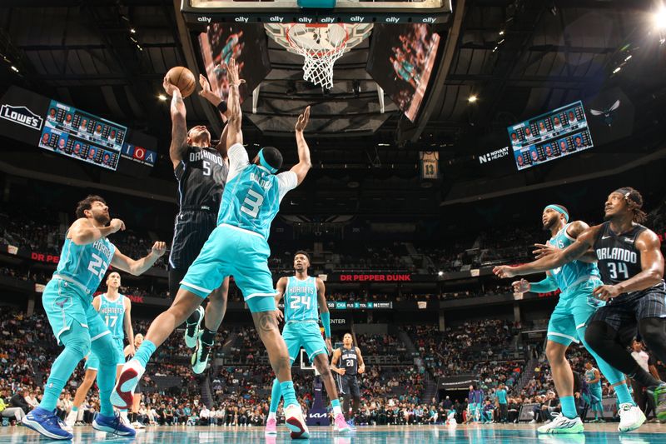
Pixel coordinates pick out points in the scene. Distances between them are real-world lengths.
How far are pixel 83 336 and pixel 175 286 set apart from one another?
94 cm

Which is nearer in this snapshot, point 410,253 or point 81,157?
point 81,157

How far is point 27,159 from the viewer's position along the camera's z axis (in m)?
31.6

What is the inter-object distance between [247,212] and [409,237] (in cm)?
3808

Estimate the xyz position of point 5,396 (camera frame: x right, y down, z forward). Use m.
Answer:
(-11.79, 6.26, 19.47)

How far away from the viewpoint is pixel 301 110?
66.0ft

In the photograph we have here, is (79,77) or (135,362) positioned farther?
(79,77)

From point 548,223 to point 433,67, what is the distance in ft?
22.1

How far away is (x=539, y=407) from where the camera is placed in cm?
1711

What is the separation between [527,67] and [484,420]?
566 inches

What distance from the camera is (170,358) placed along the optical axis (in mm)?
32094

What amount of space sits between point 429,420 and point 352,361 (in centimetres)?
1407

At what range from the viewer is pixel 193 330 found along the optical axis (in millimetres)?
5633

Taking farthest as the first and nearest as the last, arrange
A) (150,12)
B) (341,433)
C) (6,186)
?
1. (6,186)
2. (150,12)
3. (341,433)

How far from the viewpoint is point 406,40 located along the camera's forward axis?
12.5 metres

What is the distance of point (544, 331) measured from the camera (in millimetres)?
33312

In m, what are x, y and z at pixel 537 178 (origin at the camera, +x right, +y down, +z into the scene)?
(12.98, -2.75, 34.38)

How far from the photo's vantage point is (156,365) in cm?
3100

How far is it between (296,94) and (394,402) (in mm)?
16306

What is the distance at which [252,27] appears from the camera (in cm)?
1227

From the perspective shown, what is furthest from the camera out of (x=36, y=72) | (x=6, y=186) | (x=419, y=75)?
(x=6, y=186)

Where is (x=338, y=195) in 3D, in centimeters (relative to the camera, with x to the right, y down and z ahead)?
(32, -157, 3198)

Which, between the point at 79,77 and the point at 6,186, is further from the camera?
the point at 6,186
